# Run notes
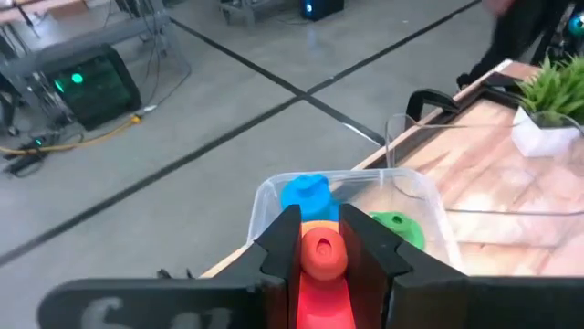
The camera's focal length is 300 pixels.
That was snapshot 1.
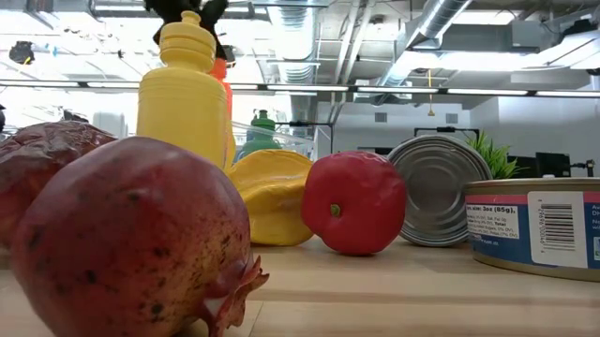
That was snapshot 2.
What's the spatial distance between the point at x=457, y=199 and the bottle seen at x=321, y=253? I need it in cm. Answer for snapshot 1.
45

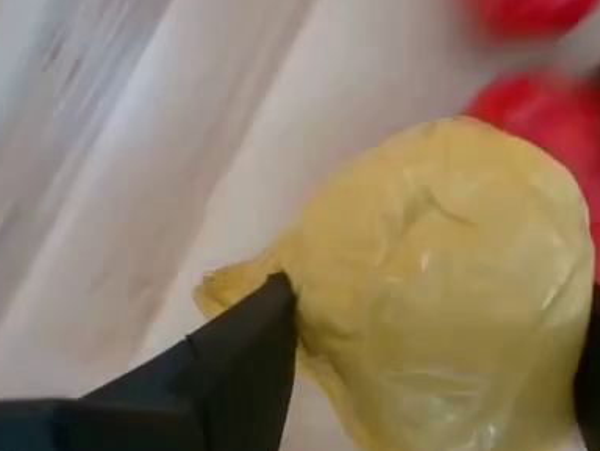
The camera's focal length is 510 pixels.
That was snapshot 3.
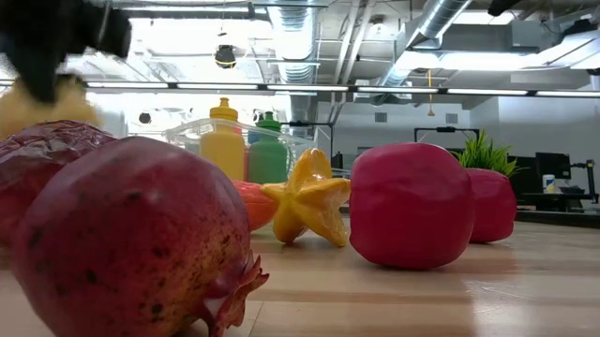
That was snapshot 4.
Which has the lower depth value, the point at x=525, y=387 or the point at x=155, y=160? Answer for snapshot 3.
point at x=525, y=387

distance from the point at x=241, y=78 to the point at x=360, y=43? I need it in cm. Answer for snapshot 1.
118

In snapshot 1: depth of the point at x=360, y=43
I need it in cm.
280

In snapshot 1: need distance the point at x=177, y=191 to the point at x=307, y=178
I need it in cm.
162

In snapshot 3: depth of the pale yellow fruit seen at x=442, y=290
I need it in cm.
8

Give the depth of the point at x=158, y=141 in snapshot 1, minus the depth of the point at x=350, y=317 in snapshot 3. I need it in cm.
201

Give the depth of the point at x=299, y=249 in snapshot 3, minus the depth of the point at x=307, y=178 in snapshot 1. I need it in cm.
-17

